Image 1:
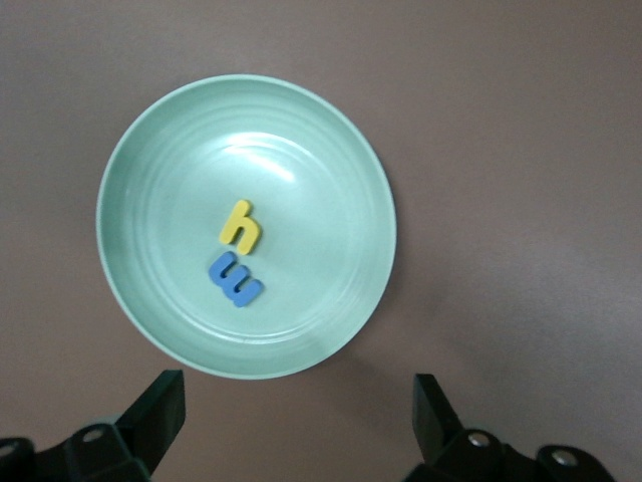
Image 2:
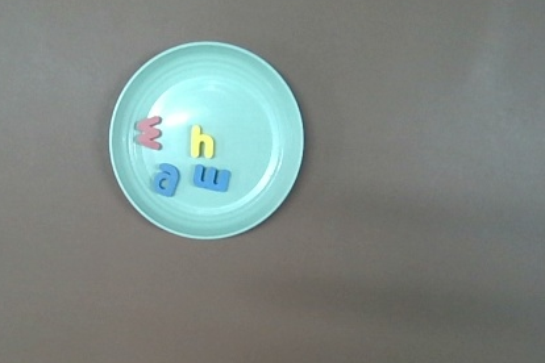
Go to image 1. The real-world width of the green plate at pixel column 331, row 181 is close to 19.9 centimetres.
